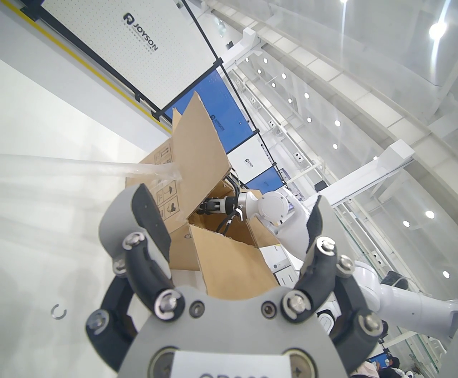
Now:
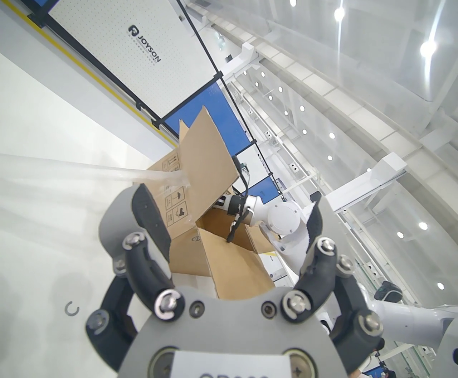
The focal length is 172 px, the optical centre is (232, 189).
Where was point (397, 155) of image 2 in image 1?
[405, 142]
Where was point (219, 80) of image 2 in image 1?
[219, 67]
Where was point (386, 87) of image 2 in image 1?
[393, 72]
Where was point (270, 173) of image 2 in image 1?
[274, 163]
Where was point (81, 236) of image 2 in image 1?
[68, 235]
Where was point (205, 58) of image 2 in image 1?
[204, 46]
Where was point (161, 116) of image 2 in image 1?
[161, 108]
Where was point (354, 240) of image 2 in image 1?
[359, 229]
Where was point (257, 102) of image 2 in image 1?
[260, 90]
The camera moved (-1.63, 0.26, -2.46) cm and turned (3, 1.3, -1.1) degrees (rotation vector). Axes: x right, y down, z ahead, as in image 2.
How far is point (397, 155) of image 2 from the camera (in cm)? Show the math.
Match in image 1: (405, 142)
Lens distortion: too large to triangulate
Estimated depth: about 412.6 cm
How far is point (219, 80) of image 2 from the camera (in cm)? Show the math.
Match in image 1: (219, 67)
Lens distortion: small
With the camera's turn undone = (219, 67) rotated by (-3, -1.3, 1.1) degrees = (218, 80)
Parallax in x = 218 - 219 = -1 px, too small to triangulate
Estimated depth: about 232.5 cm
